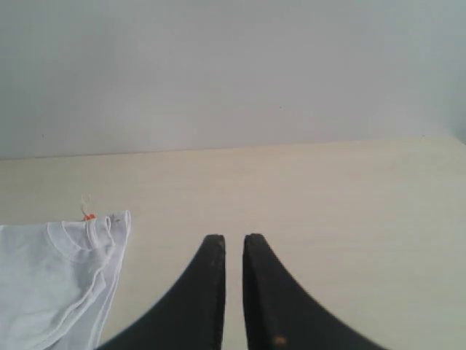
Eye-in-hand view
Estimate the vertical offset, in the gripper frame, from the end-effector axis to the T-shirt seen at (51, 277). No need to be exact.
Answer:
down 0.20 m
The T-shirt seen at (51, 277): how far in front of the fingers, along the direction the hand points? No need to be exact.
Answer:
about 0.25 m
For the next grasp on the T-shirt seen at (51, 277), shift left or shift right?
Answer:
left
